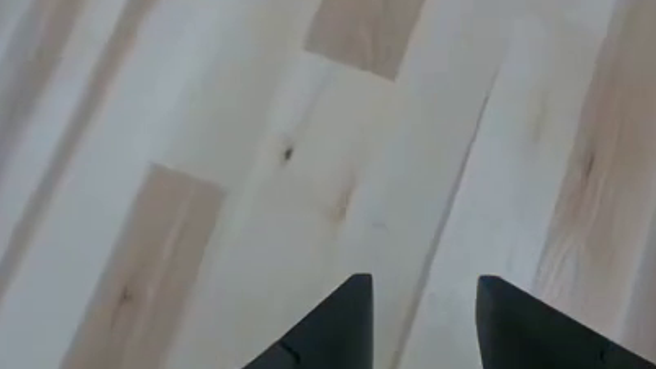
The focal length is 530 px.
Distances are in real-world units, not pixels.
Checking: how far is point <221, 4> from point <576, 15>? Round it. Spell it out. seventeen centimetres
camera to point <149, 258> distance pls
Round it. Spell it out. twenty-four centimetres
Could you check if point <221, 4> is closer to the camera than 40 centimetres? yes
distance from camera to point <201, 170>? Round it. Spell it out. twenty-four centimetres
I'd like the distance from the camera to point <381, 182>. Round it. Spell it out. twenty-four centimetres
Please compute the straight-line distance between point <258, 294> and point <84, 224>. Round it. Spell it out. eight centimetres
